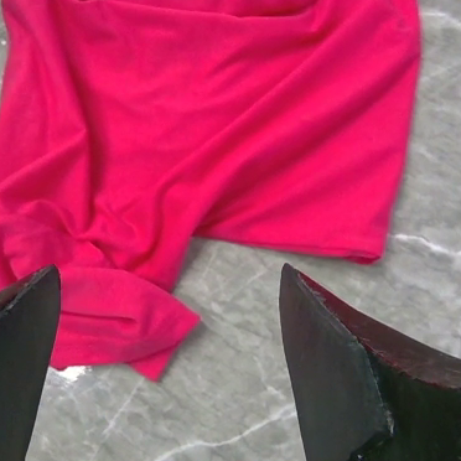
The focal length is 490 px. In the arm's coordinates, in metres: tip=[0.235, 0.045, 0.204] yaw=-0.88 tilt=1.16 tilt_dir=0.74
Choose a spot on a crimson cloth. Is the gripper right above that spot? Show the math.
Crimson cloth: pixel (212, 78)
Spot straight below the gripper: (212, 324)
Gap right in the image ~ 0.002 m
Gap up in the image ~ 0.183 m
Image right, in the arm's axes = (cos(yaw), sin(yaw)) = (cos(-0.88), sin(-0.88)) = (0.637, -0.771)
Image up, in the arm's axes = (-sin(yaw), cos(yaw)) = (0.771, 0.637)
Move = gap right * image right + gap up * image up = 0.002 * (0.637, -0.771) + 0.183 * (0.771, 0.637) = (0.142, 0.115) m
New position = tip + move = (0.235, 0.045) + (0.142, 0.115) = (0.377, 0.160) m
Distance to move = sqrt(0.142**2 + 0.115**2) = 0.183 m
Lined up (within 0.02 m)? 0.183 >= 0.02, so no
